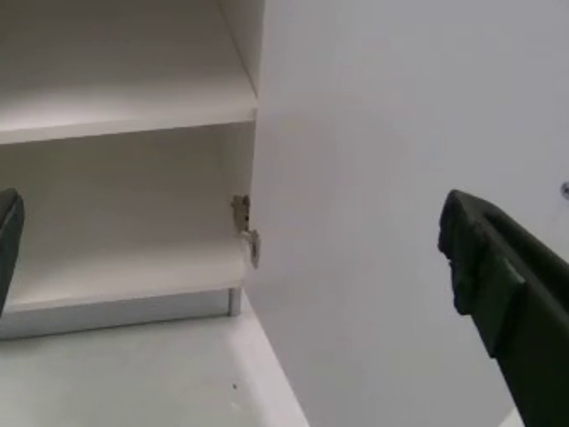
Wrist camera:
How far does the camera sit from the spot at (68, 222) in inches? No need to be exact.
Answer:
31 inches
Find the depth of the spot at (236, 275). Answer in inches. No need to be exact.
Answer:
30 inches
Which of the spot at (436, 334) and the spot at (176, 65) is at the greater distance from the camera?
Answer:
the spot at (176, 65)
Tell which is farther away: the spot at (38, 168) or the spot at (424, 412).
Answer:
the spot at (38, 168)
